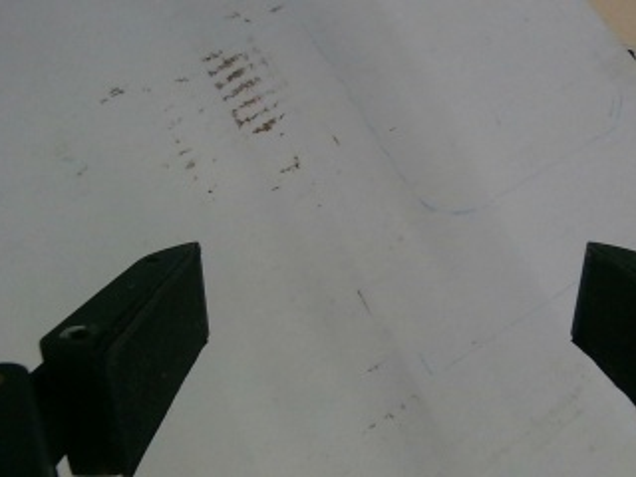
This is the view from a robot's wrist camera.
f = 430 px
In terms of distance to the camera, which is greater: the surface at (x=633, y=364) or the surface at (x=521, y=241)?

The surface at (x=521, y=241)

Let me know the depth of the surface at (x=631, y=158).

282 mm

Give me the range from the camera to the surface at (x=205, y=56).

304 mm

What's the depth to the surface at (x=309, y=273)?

265 mm

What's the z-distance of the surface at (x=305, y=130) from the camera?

289 mm

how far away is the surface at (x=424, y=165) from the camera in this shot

282 mm

